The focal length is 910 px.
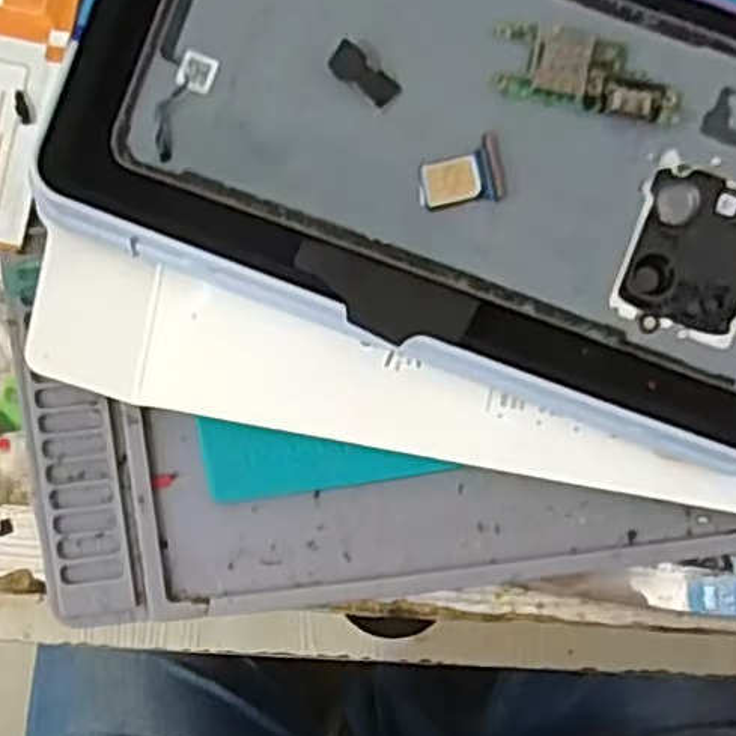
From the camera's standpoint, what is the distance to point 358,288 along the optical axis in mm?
217

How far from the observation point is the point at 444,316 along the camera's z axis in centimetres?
21.8

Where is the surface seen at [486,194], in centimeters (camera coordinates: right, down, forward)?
(2.5, -3.8, 22.6)

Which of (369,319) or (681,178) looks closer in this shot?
(369,319)

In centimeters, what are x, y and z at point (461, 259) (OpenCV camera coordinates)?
(2.0, -2.3, 22.4)

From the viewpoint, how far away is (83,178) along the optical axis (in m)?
0.214

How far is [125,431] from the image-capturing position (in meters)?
0.227

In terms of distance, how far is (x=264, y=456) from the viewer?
0.228m

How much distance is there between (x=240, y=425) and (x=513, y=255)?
0.075 m

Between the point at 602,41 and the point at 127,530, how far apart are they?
16.0 centimetres

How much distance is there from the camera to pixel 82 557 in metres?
0.226

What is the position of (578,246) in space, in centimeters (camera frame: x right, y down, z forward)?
(4.6, -2.6, 22.8)

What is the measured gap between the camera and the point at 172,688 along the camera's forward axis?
0.464 metres

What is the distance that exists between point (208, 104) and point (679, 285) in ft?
0.382

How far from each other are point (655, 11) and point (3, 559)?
8.04 inches

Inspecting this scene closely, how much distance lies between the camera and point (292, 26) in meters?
0.229

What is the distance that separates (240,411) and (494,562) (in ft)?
0.247

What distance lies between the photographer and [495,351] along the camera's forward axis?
21.9 centimetres

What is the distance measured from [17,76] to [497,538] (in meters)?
0.168
